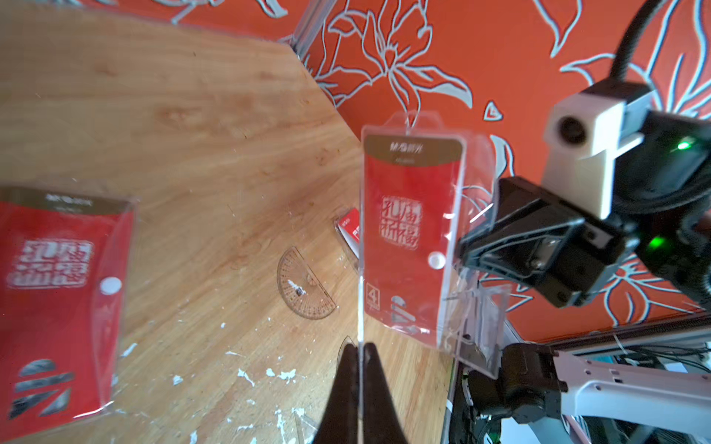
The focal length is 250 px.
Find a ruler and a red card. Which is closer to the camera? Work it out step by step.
Ruler: pixel (304, 295), depth ~ 32.2 cm
Red card: pixel (413, 168), depth ~ 17.5 cm
Comparison: 17.5 < 32.2
Closer: red card
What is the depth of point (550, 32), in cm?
45.2
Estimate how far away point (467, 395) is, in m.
0.42
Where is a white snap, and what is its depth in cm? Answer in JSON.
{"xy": [109, 285], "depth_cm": 19.9}
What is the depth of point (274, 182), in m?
0.38
